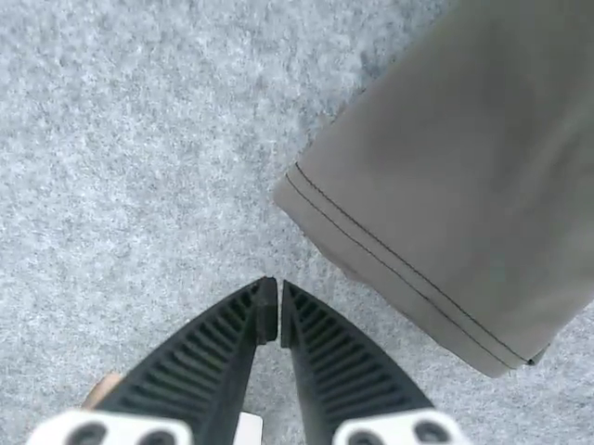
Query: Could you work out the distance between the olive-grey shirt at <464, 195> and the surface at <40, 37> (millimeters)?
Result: ~210 mm
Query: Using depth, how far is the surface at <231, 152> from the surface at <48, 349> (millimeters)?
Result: ~166 mm
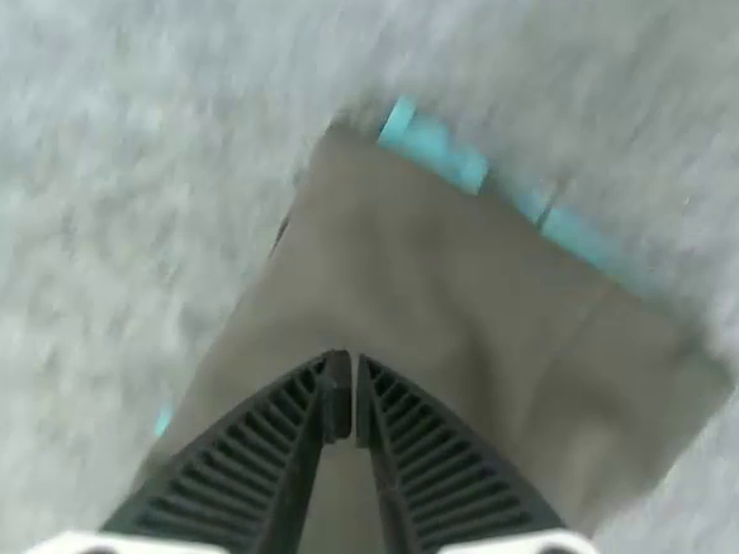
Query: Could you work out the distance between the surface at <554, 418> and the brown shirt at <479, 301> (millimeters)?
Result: ~51 mm
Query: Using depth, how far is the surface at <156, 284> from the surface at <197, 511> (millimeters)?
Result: ~132 mm
